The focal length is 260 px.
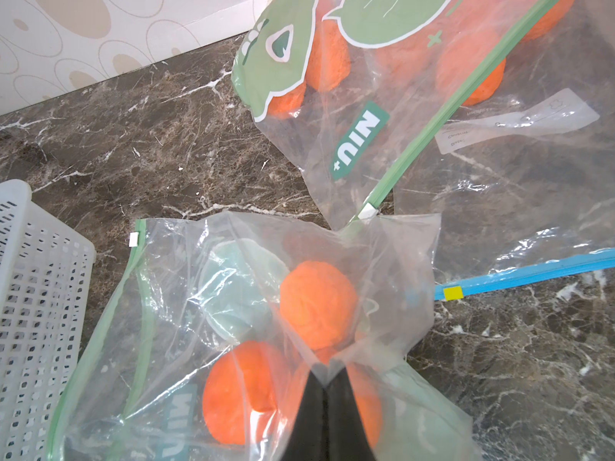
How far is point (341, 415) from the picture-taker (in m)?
0.069

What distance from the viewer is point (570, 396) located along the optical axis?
0.601ft

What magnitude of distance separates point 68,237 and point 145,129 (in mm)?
197

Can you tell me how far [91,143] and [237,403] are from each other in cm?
50.6

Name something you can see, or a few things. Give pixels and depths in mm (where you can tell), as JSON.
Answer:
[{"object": "blue seal", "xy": [559, 264], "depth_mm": 209}, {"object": "clear zip-top bag", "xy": [184, 288]}]

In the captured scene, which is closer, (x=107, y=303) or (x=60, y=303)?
(x=60, y=303)

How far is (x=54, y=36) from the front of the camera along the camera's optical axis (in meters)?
0.511

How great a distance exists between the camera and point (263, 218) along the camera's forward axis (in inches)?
12.47

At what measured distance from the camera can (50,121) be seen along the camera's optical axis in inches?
21.52

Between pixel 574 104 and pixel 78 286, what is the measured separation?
23.88 inches

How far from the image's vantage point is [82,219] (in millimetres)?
422

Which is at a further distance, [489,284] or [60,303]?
[60,303]

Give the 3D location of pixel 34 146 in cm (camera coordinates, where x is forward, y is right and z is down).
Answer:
(53.2, -51.4, -14.8)

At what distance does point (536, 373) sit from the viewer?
19.4 cm

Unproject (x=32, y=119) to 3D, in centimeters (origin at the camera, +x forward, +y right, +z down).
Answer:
(57.0, -55.4, -21.1)

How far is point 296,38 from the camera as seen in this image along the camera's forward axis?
0.895 feet

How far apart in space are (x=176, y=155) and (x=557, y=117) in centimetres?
48.3

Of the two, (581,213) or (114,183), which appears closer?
(581,213)
